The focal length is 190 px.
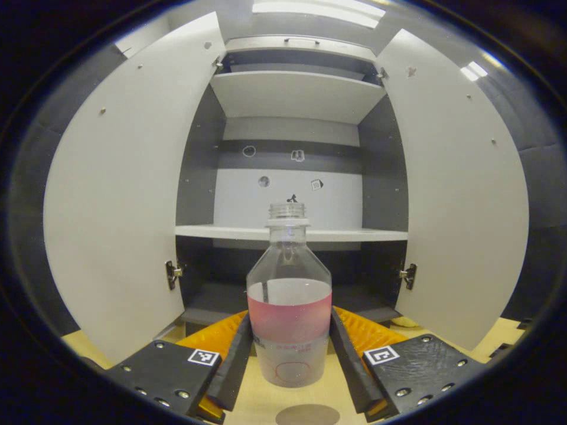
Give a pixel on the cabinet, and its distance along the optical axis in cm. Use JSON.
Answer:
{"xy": [292, 94], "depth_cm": 48.0}

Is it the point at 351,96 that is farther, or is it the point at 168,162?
the point at 351,96

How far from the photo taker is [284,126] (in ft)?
2.028

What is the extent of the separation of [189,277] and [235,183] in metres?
0.363

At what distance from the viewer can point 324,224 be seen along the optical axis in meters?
0.613

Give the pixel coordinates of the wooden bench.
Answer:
(262, 401)

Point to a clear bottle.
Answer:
[290,306]

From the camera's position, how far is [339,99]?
48.3 centimetres

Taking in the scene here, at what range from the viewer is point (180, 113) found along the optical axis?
0.296 metres

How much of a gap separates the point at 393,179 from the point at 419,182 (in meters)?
0.111

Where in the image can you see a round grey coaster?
(307, 415)

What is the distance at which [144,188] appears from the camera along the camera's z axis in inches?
9.38

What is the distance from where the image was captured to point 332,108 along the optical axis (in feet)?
1.782

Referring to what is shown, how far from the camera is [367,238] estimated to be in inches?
13.01

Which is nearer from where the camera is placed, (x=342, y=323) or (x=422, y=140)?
(x=342, y=323)

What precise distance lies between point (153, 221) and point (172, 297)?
0.590 feet

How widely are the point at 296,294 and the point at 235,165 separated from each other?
575 millimetres

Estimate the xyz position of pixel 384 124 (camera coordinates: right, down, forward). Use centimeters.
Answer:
(29.8, -29.7, 44.5)

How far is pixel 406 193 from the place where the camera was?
0.376 metres

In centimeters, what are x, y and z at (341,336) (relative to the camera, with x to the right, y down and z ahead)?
(3.8, 9.3, 9.5)

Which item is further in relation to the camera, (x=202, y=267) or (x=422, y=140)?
(x=202, y=267)
